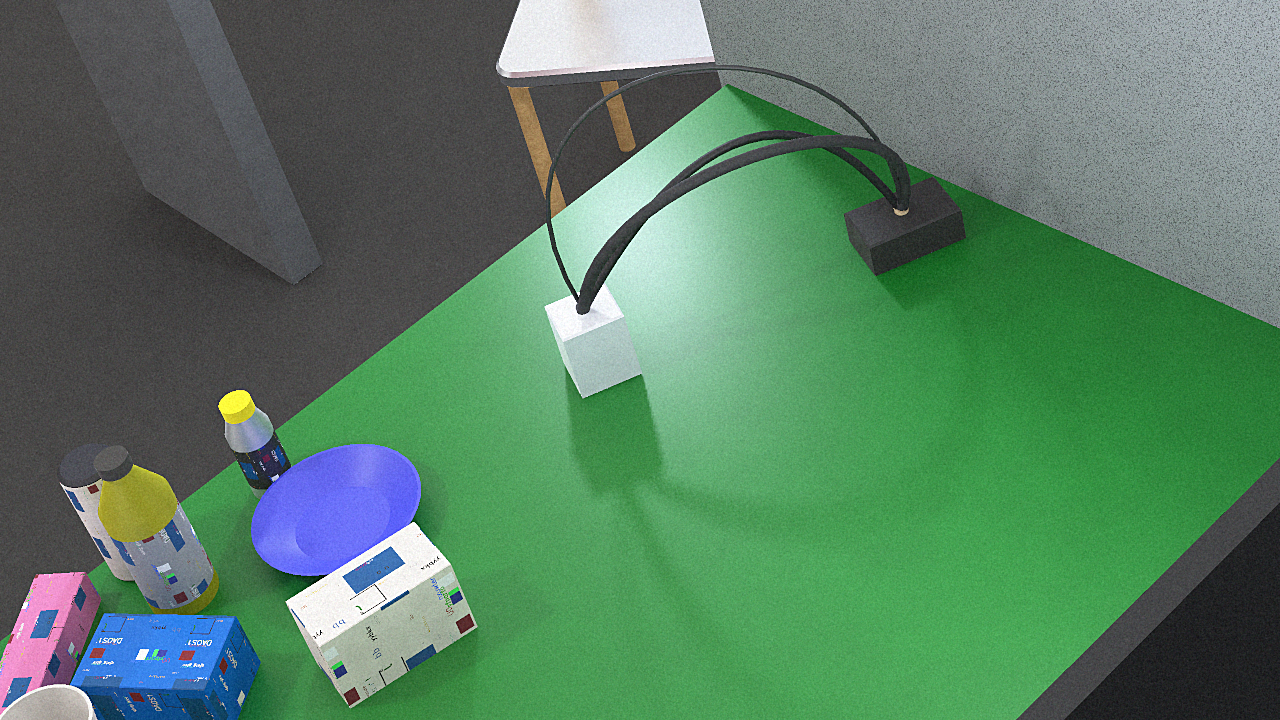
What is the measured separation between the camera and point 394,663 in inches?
74.02

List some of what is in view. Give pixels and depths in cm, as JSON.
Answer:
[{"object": "bottle", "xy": [253, 441], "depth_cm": 203.9}, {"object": "plate", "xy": [334, 508], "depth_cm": 205.5}]

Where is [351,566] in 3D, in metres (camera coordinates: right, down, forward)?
(-0.241, 0.172, 1.883)

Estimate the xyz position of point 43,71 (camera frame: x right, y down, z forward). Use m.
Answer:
(-1.207, -0.584, 4.561)

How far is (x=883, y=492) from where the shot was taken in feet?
6.29

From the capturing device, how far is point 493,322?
7.220ft

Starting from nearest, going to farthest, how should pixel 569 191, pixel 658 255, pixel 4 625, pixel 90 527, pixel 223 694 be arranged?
1. pixel 223 694
2. pixel 90 527
3. pixel 658 255
4. pixel 4 625
5. pixel 569 191

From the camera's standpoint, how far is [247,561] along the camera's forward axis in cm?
203.6

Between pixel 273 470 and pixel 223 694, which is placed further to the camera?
pixel 273 470

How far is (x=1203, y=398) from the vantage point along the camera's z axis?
1913 mm

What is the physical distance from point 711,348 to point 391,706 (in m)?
0.47

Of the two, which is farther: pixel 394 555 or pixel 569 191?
pixel 569 191

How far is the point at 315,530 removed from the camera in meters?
2.04

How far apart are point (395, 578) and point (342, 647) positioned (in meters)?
0.07

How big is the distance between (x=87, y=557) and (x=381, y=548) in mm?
1715

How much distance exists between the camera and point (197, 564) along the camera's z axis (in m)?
1.98

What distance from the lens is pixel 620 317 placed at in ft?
6.71

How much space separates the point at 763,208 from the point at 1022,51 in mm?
350
